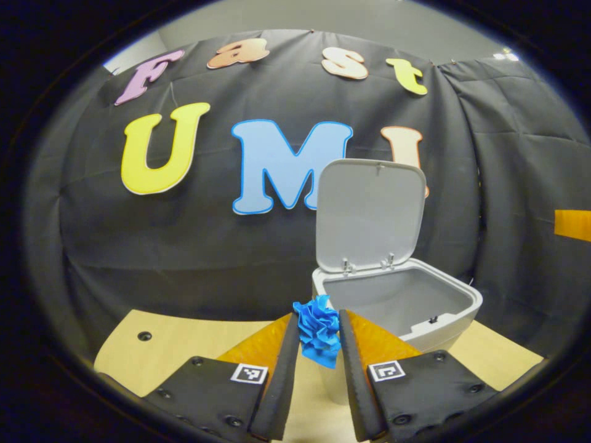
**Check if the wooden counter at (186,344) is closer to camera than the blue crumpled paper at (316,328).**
no

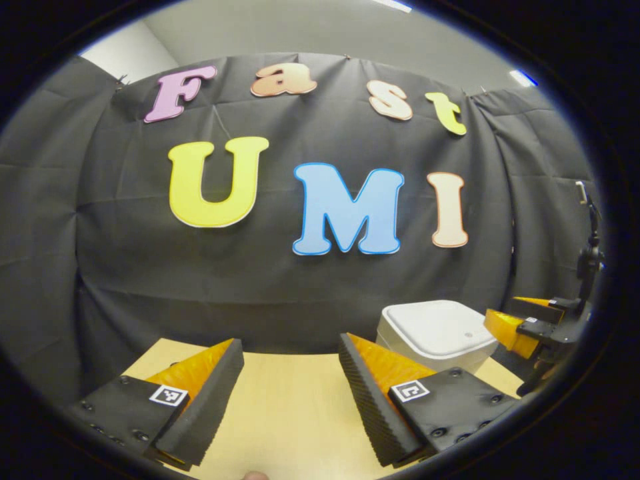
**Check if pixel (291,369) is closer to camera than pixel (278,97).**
yes

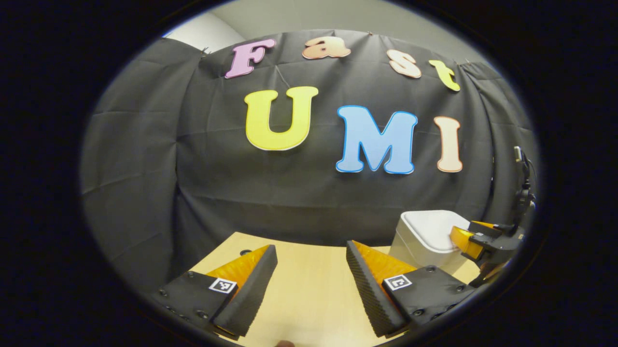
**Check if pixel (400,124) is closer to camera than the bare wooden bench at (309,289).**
no

